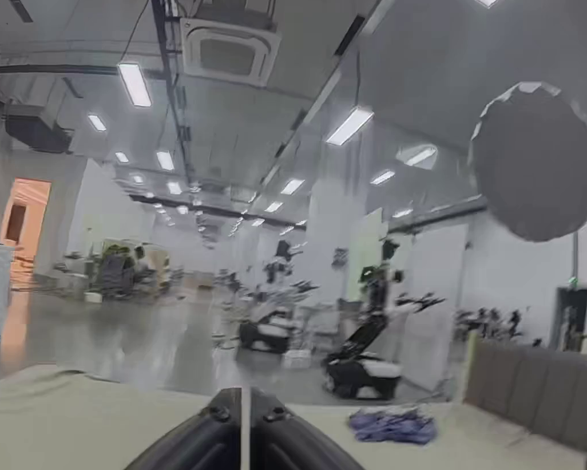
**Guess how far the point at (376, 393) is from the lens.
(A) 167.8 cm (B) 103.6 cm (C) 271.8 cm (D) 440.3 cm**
(C)

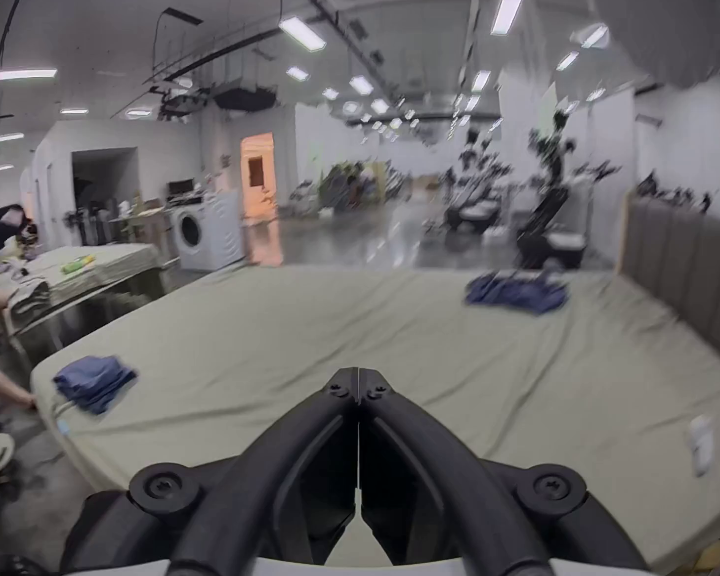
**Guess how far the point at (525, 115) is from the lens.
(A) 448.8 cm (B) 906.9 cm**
(A)

